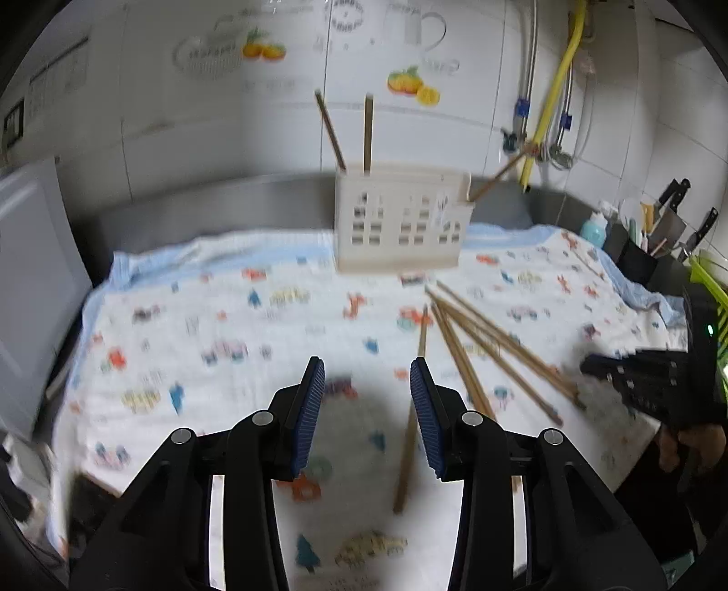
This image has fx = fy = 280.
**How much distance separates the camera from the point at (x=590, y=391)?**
24.3cm

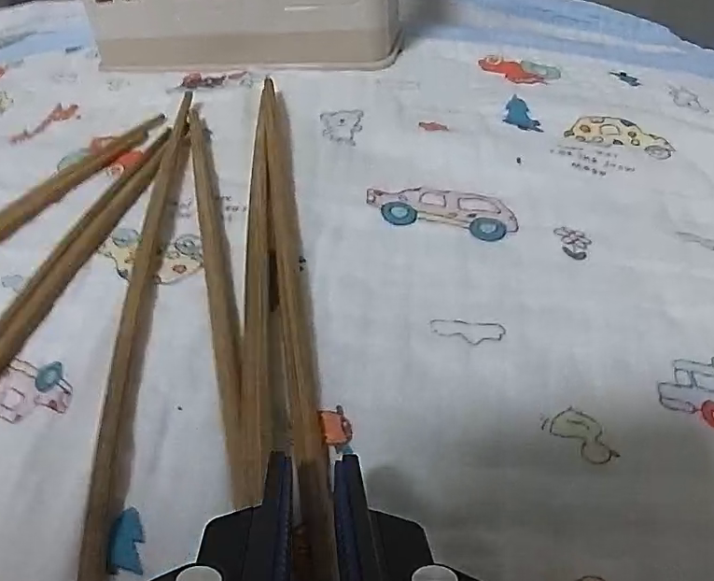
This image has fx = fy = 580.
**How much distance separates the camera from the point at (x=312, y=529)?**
12.5cm

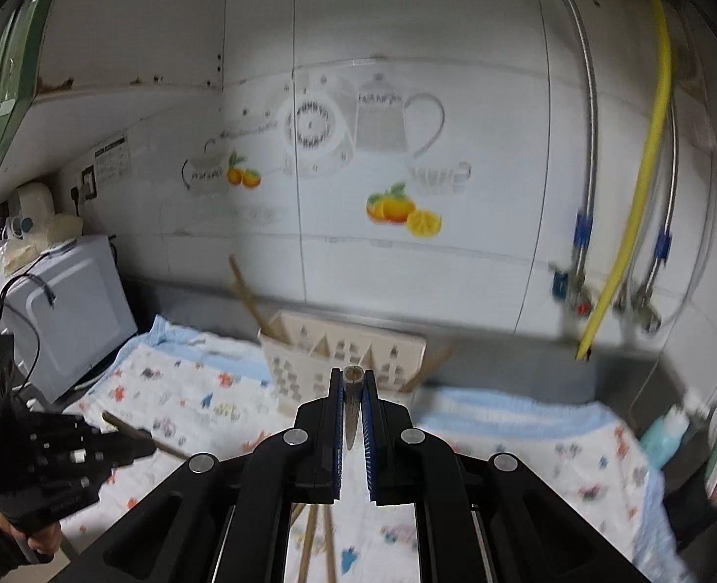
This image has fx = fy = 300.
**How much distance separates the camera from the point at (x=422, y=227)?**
38.5cm

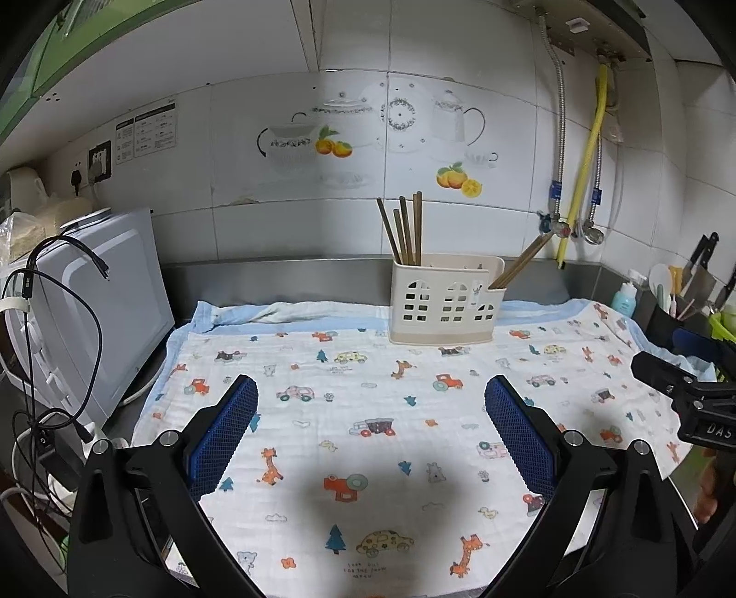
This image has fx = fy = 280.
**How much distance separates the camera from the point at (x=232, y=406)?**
8.6cm

